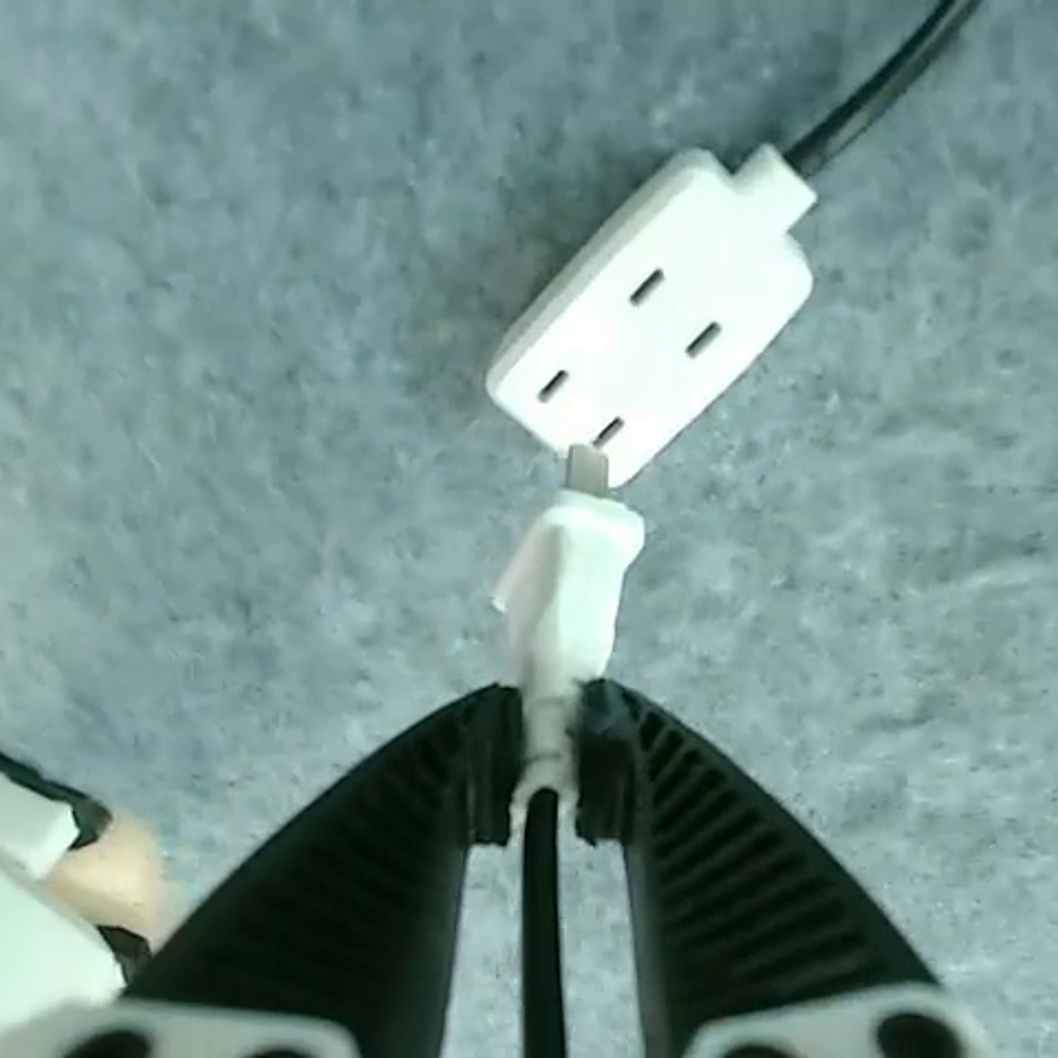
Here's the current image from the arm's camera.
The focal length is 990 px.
From one end to the other, the outlet socket @ (653,331) is roughly 2 inches.
The outlet socket @ (653,331) is at a depth of 6 inches.
